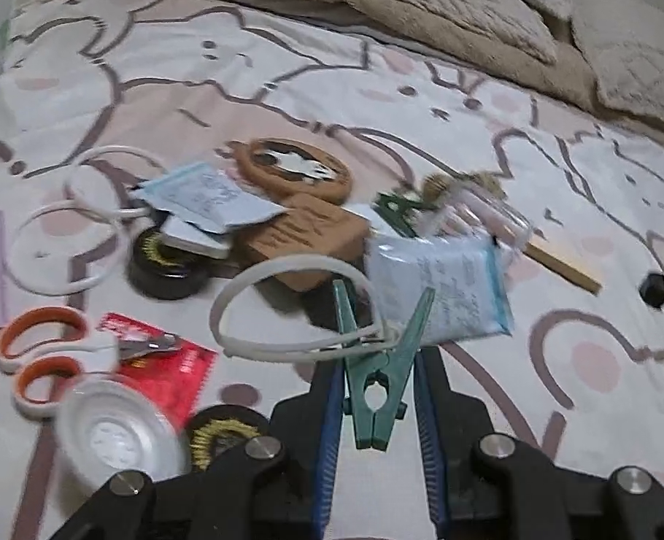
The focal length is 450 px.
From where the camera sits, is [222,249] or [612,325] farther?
[612,325]

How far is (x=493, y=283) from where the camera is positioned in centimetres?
28.1

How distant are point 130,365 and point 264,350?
0.356 ft

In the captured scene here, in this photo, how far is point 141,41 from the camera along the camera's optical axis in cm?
46.6

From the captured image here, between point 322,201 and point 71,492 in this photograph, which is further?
point 322,201

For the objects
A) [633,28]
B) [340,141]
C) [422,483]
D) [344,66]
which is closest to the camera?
[422,483]

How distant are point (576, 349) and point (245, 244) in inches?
9.28

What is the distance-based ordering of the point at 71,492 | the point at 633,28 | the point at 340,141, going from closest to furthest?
the point at 71,492
the point at 340,141
the point at 633,28

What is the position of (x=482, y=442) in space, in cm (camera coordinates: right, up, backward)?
(2.8, -3.3, -7.8)

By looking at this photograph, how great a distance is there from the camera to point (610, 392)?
253 mm

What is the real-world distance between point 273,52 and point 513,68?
0.44 meters

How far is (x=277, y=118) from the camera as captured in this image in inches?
16.51

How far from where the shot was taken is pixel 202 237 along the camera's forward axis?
0.24 m

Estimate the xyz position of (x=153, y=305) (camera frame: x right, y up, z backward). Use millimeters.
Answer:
(-100, -20, -237)

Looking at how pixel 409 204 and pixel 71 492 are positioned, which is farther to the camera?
pixel 409 204

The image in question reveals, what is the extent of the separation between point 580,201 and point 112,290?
45.1 centimetres

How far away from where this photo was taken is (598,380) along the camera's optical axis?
0.26m

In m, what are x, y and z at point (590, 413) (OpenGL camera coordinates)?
(0.161, -0.093, -0.240)

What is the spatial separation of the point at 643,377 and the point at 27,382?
382mm

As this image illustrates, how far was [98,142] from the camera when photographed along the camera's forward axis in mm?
312

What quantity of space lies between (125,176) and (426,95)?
0.40m

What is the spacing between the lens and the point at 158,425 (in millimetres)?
165

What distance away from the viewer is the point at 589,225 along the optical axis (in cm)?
40.4
